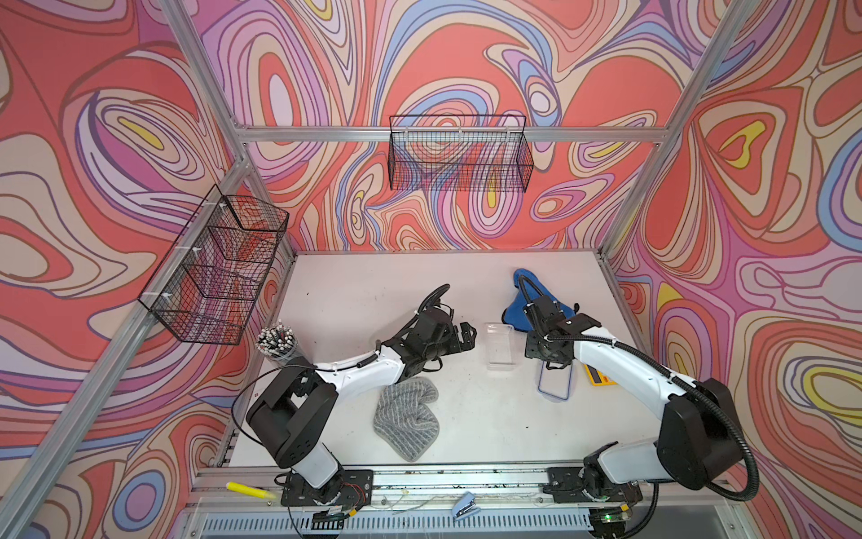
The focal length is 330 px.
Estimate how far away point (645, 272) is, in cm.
103.0
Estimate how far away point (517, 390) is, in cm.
89.9
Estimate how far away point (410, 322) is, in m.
0.707
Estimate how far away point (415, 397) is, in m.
0.845
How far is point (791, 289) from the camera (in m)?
0.615
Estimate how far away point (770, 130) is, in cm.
64.8
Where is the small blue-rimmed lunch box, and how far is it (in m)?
(553, 395), 0.882 m
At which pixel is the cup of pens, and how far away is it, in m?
(282, 343), 0.781 m
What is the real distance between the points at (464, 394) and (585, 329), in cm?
40.9
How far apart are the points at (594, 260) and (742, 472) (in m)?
0.704
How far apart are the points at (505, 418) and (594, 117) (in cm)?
84.5
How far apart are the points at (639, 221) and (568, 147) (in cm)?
34.9
